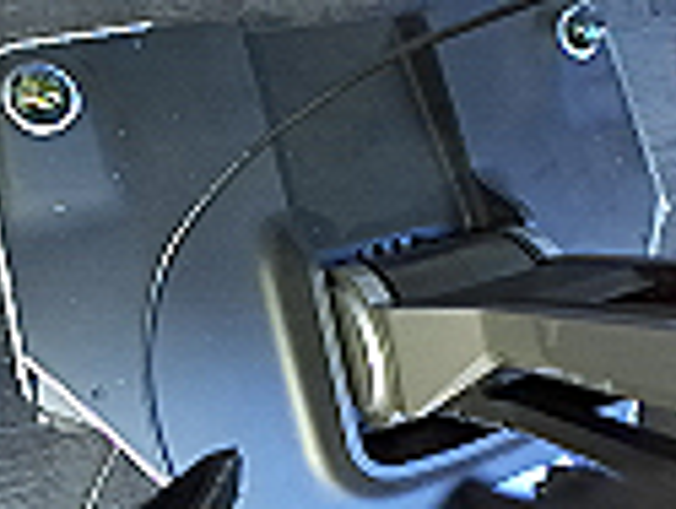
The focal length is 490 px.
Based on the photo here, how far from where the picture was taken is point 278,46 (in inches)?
19.18

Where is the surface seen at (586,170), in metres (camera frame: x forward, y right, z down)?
(0.531, 0.260, -0.088)

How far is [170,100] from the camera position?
1.307ft

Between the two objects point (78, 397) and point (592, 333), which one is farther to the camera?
point (78, 397)

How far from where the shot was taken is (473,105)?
497 millimetres

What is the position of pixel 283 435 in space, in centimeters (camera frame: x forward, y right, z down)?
(37.7, -4.3, 14.3)

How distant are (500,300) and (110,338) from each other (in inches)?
10.92

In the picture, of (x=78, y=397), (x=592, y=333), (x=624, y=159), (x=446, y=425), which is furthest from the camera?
(x=624, y=159)

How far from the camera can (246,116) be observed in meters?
0.419

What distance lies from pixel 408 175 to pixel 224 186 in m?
0.188

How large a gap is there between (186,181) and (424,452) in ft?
0.969

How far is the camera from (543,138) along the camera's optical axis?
519 mm

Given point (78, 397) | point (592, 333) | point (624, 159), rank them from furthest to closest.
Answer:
1. point (624, 159)
2. point (78, 397)
3. point (592, 333)

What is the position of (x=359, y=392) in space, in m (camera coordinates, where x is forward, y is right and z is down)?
(0.360, 0.016, 0.103)

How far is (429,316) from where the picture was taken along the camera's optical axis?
0.291 meters

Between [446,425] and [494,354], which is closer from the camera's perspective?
[494,354]

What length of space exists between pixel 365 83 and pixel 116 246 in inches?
11.66

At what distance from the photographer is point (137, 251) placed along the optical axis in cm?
37.1

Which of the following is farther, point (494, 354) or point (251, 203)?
point (251, 203)

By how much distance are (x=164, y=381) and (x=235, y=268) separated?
0.104 metres

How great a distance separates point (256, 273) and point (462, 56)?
1.006 feet

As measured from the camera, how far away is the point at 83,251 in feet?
1.174

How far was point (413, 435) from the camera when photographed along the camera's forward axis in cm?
40.7
